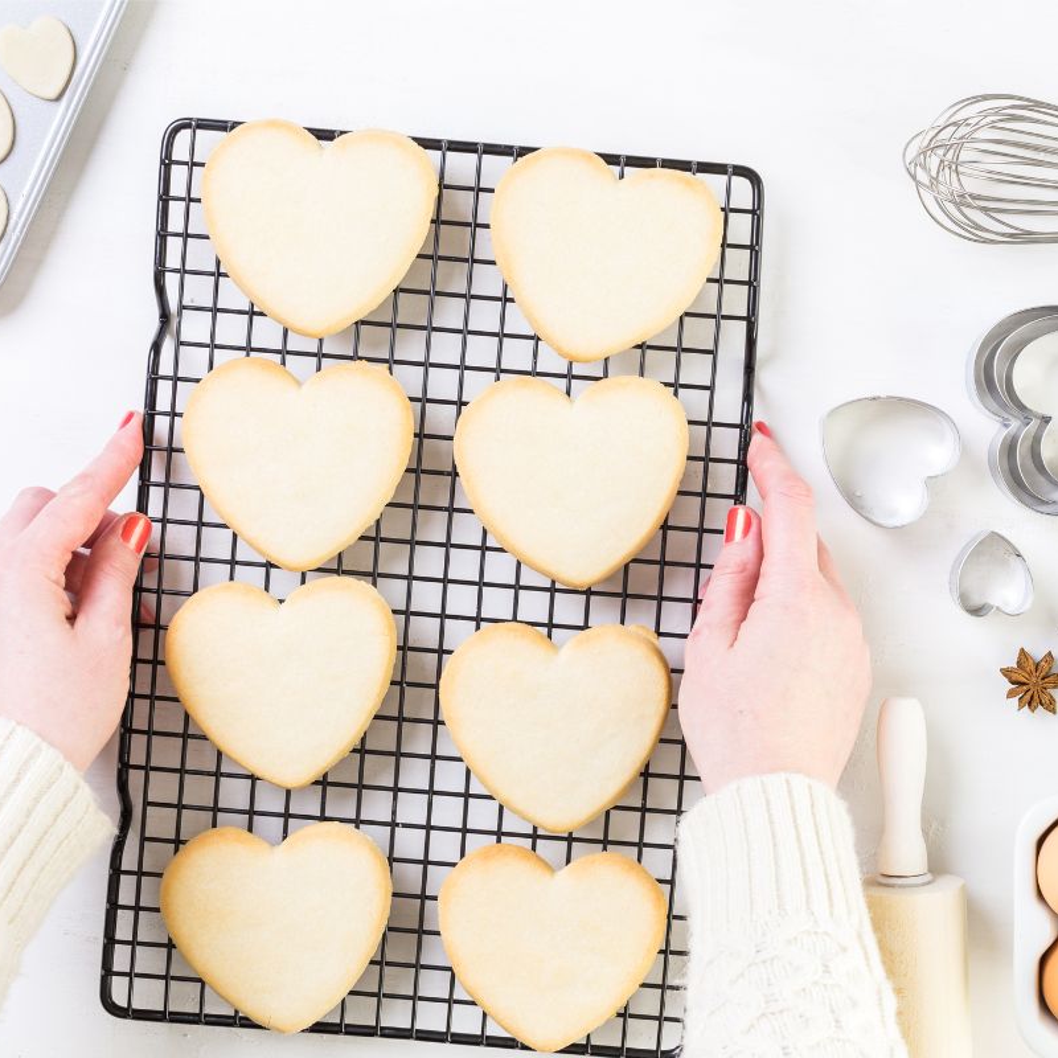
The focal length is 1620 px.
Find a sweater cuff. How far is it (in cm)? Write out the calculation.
Pixel: (770, 852)
Opposite edges: (680, 849), (854, 853)
Apparent span = √((854 - 680)² + (853 - 849)²) = 174 px
Real span ≈ 6.5 cm
Distance from the camera = focal length · real span / apparent span = 1620 · 6.5 / 174 = 60.5 cm
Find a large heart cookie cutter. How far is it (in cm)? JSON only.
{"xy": [1032, 423], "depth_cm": 66.9}
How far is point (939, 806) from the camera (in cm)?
69.2
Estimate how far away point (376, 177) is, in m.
0.651
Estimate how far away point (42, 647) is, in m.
0.617
